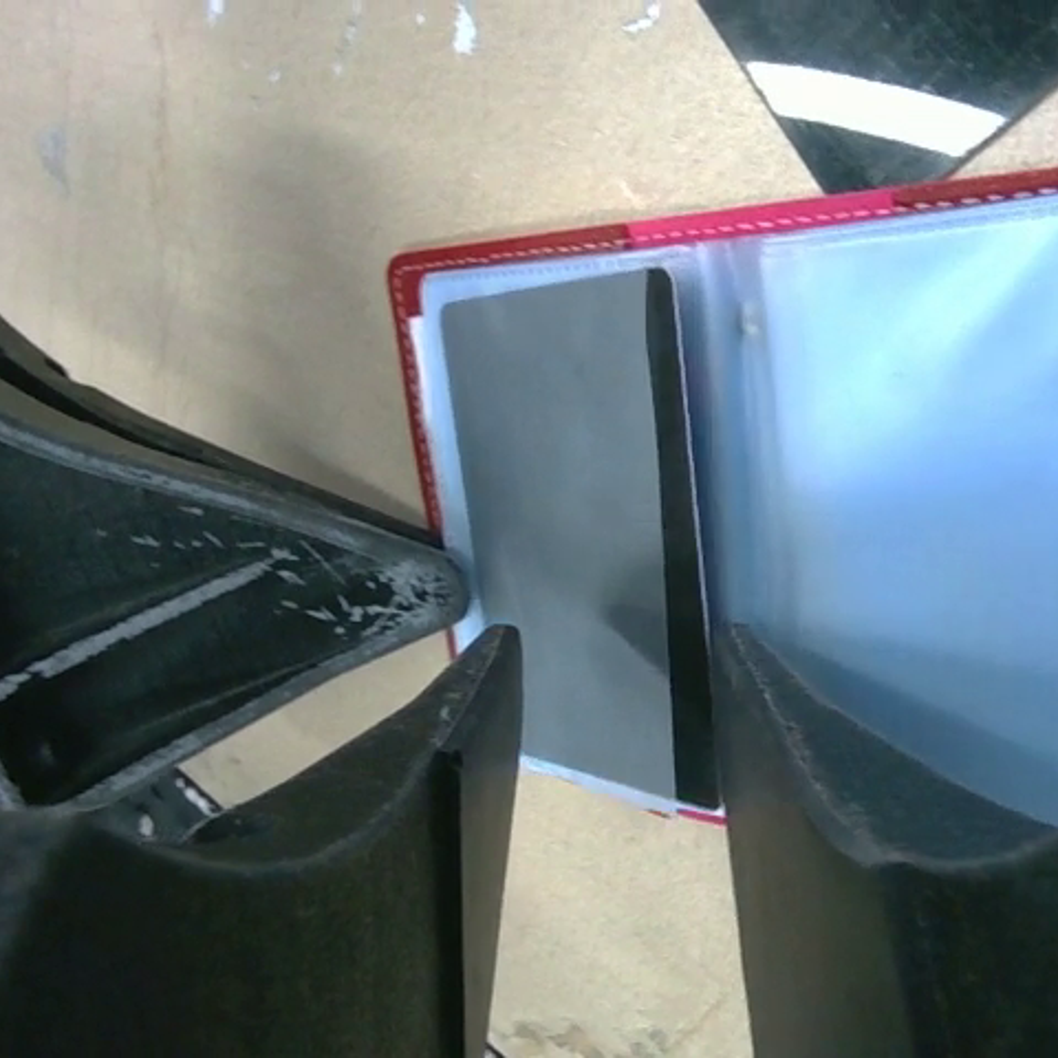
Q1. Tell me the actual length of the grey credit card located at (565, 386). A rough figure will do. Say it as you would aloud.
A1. eighty-six millimetres

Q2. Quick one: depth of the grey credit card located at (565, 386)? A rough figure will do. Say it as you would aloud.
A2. one hundred fifty-seven millimetres

